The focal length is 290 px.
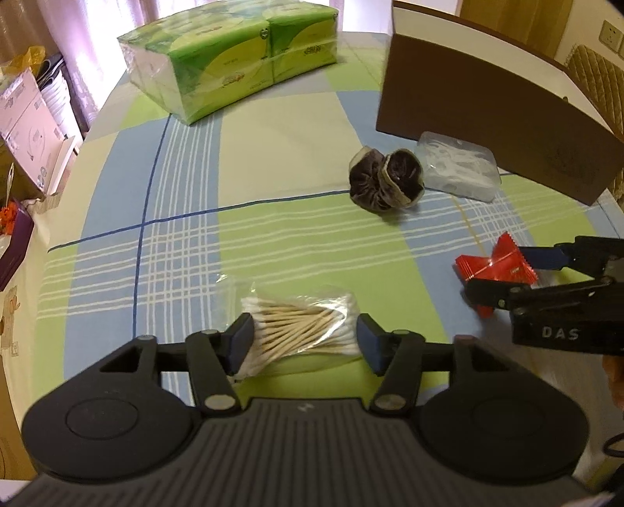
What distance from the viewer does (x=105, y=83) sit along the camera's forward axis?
992 millimetres

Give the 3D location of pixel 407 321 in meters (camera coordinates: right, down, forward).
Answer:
(0.070, 0.050, 0.189)

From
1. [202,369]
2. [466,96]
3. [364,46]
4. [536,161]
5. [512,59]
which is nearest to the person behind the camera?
[202,369]

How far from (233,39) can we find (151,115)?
150mm

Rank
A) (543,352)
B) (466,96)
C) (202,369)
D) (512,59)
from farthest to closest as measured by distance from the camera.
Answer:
(512,59) → (466,96) → (543,352) → (202,369)

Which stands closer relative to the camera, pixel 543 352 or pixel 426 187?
pixel 543 352

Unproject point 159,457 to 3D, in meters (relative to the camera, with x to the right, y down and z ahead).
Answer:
(-0.028, 0.039, 0.039)

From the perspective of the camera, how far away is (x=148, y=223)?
0.23 metres

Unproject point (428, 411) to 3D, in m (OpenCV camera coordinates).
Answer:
(0.028, 0.037, 0.054)

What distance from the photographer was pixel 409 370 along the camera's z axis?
0.07m

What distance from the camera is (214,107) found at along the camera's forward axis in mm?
301

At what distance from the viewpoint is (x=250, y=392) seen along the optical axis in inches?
6.32

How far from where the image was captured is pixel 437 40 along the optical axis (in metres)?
0.35

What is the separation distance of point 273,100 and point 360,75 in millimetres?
146

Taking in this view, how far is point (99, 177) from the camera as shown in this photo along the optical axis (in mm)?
260

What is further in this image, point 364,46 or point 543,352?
point 364,46

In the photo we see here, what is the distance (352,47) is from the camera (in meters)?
0.44

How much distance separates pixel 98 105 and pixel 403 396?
1683mm

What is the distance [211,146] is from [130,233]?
4.89 inches

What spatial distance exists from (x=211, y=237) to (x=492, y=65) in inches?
11.56

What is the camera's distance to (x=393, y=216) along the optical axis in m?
0.24

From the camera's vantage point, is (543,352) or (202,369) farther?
(543,352)

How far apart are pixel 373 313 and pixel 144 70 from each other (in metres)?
0.40
